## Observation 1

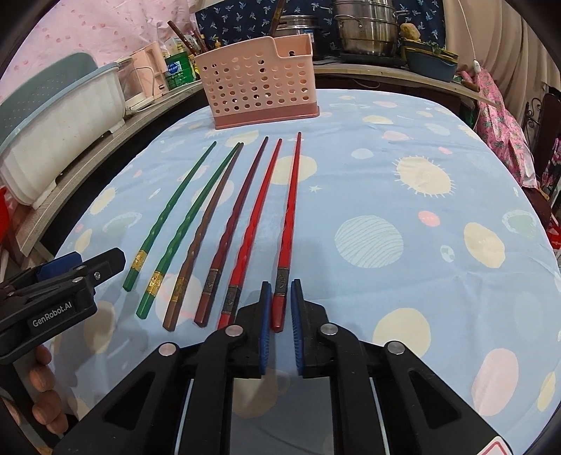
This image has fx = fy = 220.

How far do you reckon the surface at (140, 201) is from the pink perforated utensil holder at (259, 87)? 23.9 centimeters or so.
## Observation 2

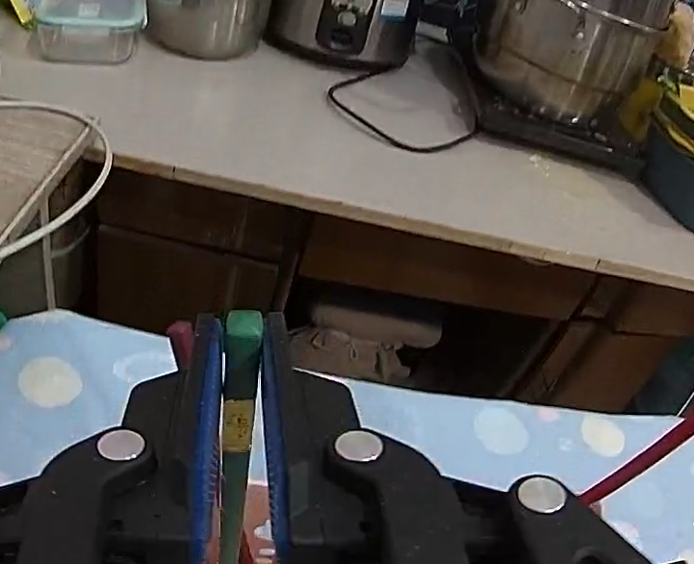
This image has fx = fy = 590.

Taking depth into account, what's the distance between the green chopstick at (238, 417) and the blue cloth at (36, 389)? I'd say 32.7 centimeters.
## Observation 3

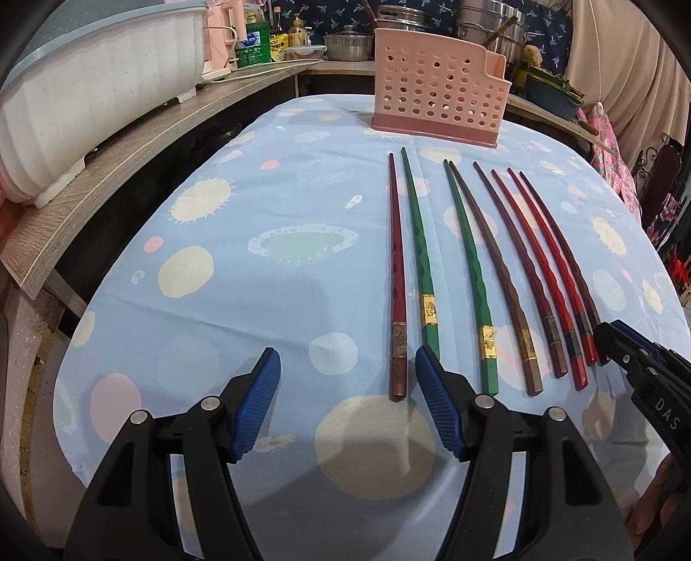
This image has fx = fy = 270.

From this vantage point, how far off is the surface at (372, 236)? I'd estimate 18.1 centimeters.
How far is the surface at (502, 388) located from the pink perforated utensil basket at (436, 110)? Approximately 32.3 centimeters.
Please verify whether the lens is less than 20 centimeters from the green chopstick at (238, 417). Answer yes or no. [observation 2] yes
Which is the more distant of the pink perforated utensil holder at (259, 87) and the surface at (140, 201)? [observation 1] I'd go with the pink perforated utensil holder at (259, 87).
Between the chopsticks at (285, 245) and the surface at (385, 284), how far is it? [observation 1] Just about 7.2 centimeters.
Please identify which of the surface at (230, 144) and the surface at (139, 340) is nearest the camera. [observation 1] I'd say the surface at (139, 340).
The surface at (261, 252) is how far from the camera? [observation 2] It's about 78.0 centimeters away.
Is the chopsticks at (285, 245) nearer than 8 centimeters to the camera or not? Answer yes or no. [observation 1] no
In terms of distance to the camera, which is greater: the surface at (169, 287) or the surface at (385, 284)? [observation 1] The surface at (169, 287) is the more distant one.
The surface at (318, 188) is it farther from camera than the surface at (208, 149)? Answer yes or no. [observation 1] no
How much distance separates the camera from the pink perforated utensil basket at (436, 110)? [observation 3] Roughly 27.8 centimeters from the viewpoint.
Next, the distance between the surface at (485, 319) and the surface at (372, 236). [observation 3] 9.3 centimeters or so.
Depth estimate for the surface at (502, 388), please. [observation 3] 11.3 centimeters, roughly.
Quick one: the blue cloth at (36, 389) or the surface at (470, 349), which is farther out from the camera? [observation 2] Probably the surface at (470, 349).
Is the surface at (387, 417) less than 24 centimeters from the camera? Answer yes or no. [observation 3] yes
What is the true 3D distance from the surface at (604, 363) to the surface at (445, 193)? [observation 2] About 50.0 centimeters.
